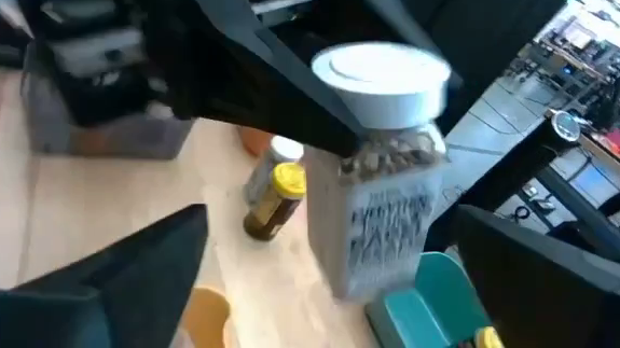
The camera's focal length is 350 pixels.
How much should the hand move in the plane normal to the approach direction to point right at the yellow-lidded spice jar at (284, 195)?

Left: 0.026m, down: 0.132m.

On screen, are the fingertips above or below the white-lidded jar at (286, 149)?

Below.

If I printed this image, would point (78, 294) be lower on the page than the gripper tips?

Yes.

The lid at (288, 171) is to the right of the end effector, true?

No.

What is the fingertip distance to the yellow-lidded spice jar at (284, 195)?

0.304m.

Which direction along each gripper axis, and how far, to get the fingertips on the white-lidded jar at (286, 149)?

Left: 0.025m, down: 0.096m, forward: 0.334m.

